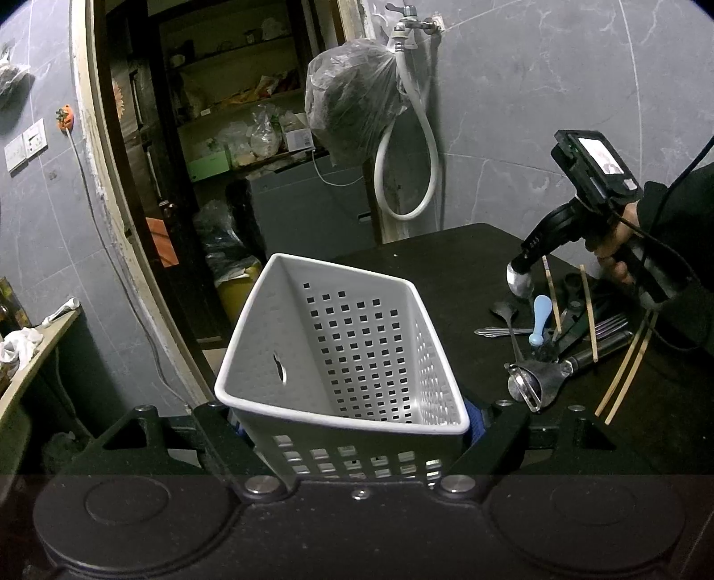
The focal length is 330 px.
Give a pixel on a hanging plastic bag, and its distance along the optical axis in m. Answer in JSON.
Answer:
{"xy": [353, 116], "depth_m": 0.601}

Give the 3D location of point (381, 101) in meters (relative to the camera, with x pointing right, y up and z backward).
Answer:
(0.040, 0.431, -0.601)

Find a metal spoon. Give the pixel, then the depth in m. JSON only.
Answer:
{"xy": [520, 284], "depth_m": 0.380}

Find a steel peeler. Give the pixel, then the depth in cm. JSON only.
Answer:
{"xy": [531, 384], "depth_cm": 27.1}

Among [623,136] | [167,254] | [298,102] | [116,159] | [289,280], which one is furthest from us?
[298,102]

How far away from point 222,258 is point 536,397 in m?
1.659

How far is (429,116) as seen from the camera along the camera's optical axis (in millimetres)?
735

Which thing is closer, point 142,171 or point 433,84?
point 433,84

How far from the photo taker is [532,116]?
42.4 centimetres

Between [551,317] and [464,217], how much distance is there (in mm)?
470

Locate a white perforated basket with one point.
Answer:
(339,353)

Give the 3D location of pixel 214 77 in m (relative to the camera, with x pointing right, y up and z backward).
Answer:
(-0.867, 1.361, -1.479)

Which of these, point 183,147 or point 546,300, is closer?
point 546,300

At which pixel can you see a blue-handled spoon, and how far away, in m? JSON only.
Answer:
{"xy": [539, 317], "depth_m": 0.344}

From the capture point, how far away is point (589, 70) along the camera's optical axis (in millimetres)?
277

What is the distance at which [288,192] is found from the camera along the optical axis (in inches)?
43.89

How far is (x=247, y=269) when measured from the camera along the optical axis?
1636mm

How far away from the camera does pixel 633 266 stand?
0.244m

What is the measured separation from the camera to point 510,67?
0.412 metres

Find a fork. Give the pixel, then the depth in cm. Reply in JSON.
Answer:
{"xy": [614, 322], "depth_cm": 30.7}

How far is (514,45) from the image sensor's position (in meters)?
0.375

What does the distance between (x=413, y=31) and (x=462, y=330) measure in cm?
66.8

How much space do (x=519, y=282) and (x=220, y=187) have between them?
6.140 ft
